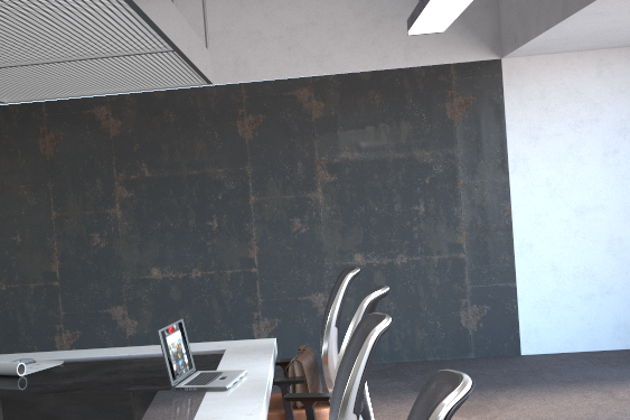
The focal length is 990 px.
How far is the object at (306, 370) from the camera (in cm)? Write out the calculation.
Edges: (304, 344), (303, 392)
Physical span ≈ 25.6 cm
Span in the image = √((304 − 303)² + (392 − 344)²) = 48 px
Distance = focal length × physical span / span in the image = 990 × 25.6 / 48 = 528.0 cm
